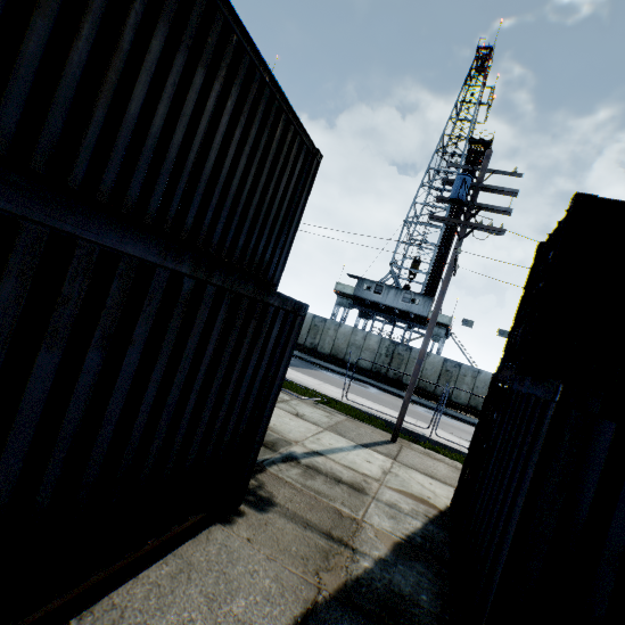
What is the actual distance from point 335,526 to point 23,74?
6.20 meters

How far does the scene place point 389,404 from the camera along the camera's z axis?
2009 centimetres

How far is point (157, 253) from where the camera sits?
2.62 m

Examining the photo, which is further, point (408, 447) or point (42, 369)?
point (408, 447)

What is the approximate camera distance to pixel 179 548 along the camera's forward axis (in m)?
3.99

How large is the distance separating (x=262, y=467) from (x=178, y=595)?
3266mm

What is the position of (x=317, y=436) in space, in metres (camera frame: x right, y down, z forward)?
(0.13, 3.23, 9.47)

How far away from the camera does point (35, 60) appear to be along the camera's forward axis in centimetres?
289

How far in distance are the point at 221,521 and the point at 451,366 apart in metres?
24.7

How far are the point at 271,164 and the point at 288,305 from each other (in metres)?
2.69

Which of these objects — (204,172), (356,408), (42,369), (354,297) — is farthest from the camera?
(354,297)

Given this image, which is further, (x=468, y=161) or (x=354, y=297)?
(x=468, y=161)

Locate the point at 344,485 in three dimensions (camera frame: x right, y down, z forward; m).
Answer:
(0.63, 3.34, 7.00)

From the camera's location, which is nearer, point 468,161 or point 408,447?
point 408,447

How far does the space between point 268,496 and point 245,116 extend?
5.63 metres

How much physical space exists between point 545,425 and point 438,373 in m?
25.1

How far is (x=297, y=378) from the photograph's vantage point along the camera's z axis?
17326 mm

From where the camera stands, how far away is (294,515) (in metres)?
5.38

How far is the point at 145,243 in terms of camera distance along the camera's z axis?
2.50 m

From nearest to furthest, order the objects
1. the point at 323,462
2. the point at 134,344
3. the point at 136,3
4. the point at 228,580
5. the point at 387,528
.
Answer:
1. the point at 134,344
2. the point at 136,3
3. the point at 228,580
4. the point at 387,528
5. the point at 323,462

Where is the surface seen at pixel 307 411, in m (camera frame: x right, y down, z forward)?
(-0.13, 3.20, 11.74)

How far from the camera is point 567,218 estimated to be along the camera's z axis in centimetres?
587

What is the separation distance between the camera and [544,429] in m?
3.08
